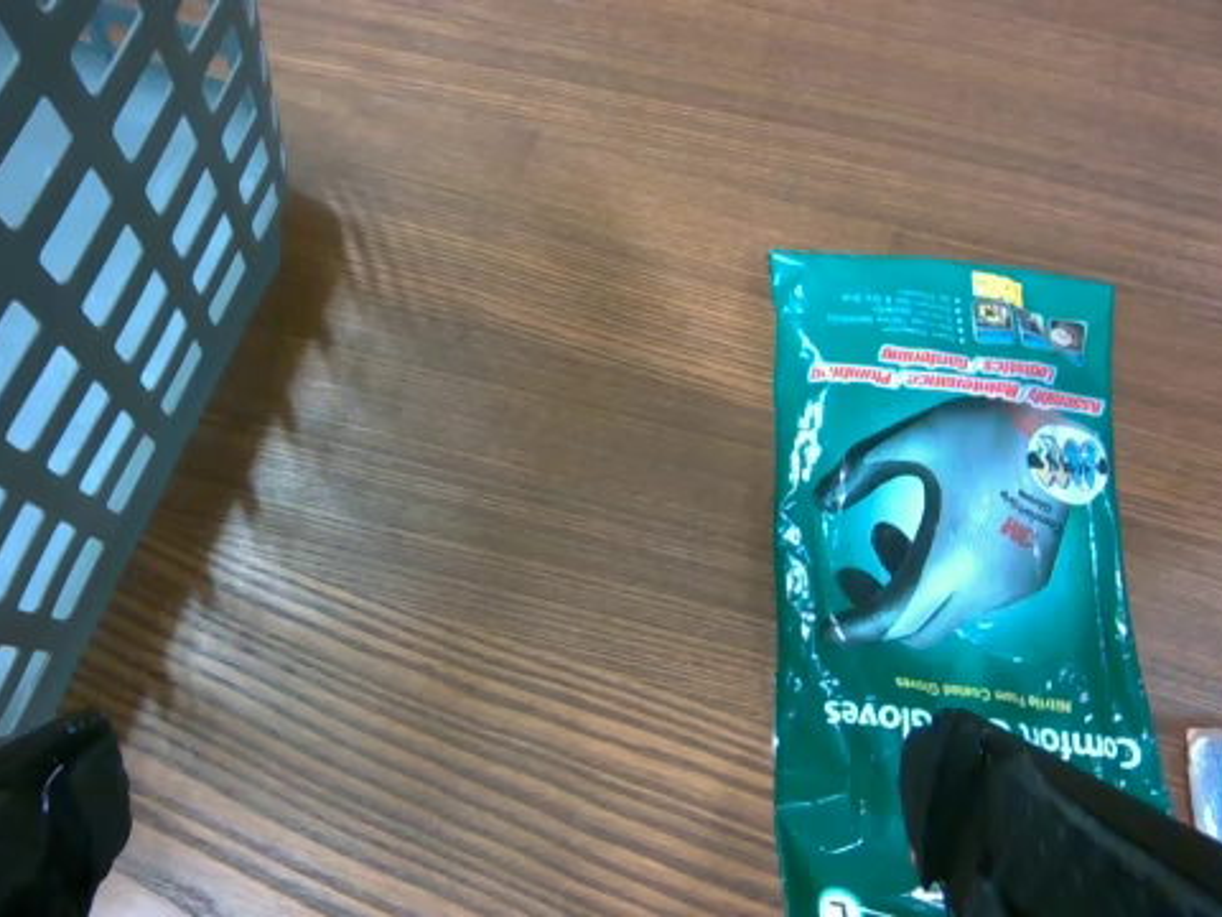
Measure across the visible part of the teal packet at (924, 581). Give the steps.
Actual span ≈ 12.4 cm
Edges: (781, 585), (1122, 576)
Span in the image = √((1122 − 781)² + (585 − 576)²) = 341 px
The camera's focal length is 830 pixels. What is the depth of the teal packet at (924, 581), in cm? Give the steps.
Depth = focal length × actual span / span in the image = 830 × 12.4 / 341 = 30.2 cm
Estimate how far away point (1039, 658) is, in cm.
28.6
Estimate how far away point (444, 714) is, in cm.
29.4
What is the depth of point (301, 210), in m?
0.361
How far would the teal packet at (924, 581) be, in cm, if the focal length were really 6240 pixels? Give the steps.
Depth = focal length × actual span / span in the image = 6240 × 12.4 / 341 = 226.9 cm
